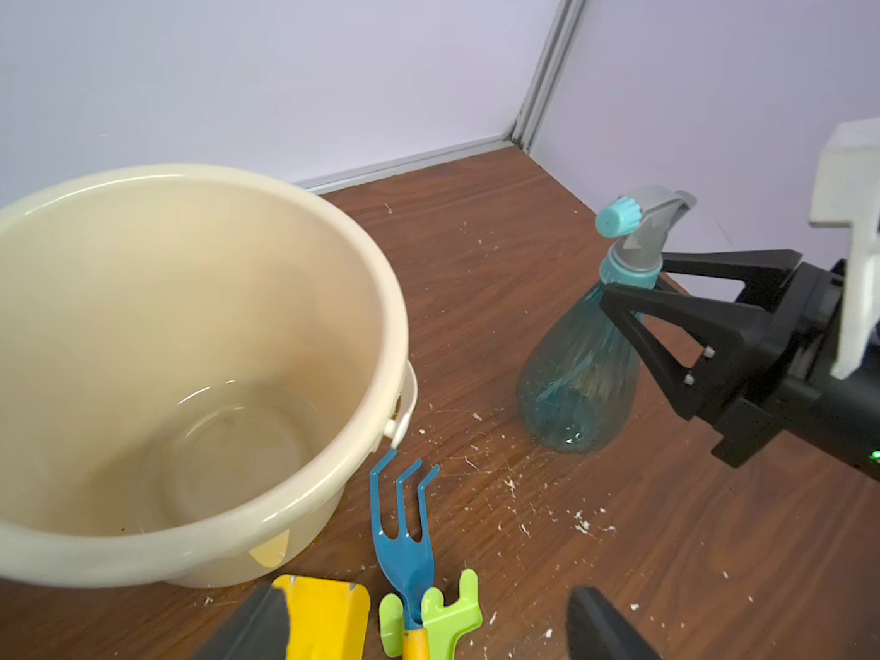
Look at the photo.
**Question:** So is the blue three-pronged rake left of the fingers, or right of them?
**Answer:** left

**Question:** In gripper-forward terms, how far away is the cream plastic bucket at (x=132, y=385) from the tips, in inches? Number only.
**Answer:** 7.5

**Question:** Looking at the image, how far left or right of the fingertips is the cream plastic bucket, in inches? Number only. Positive means left.
**Answer:** 7.9

**Question:** How far ahead of the fingertips is the blue three-pronged rake, measured along the gripper's pointing direction, in inches? Number only.
**Answer:** 5.7

